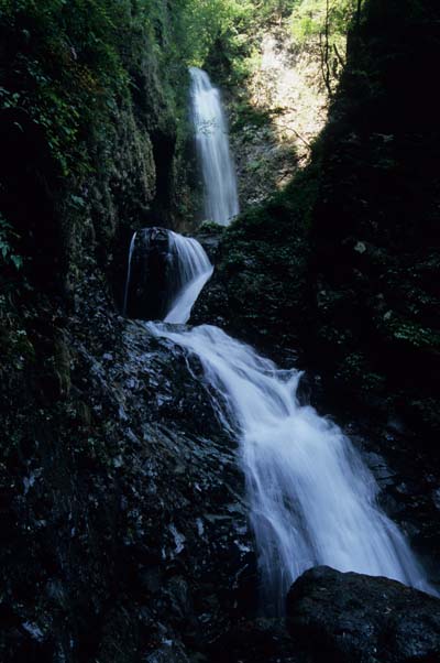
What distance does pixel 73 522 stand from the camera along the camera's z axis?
10.5 ft

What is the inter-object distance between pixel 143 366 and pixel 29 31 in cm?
410

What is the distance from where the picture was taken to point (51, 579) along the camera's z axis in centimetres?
280

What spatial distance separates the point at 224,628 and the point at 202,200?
17893mm

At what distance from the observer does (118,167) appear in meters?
9.21

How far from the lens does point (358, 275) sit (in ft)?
29.2

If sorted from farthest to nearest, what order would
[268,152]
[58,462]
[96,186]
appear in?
[268,152] > [96,186] > [58,462]

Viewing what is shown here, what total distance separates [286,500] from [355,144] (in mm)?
8291

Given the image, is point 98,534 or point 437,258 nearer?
point 98,534

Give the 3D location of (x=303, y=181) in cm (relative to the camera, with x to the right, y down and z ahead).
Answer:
(255, -462, 1305)

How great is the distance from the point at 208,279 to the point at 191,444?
719 cm

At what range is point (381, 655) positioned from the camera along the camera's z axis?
359cm

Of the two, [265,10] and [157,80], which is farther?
[265,10]

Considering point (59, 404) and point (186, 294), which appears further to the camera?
point (186, 294)

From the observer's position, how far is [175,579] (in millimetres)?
4102

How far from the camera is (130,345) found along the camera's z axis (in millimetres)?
6504

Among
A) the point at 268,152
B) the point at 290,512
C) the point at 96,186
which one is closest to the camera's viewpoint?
the point at 290,512

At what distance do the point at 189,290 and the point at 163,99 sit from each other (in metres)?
5.91

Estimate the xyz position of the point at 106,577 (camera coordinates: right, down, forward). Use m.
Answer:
(-0.93, 2.01, 3.47)

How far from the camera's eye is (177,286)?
12.5 metres

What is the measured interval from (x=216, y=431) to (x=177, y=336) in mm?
2857

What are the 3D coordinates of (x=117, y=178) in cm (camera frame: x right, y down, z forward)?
(-223, -330, 919)

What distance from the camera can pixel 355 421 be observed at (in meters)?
7.84
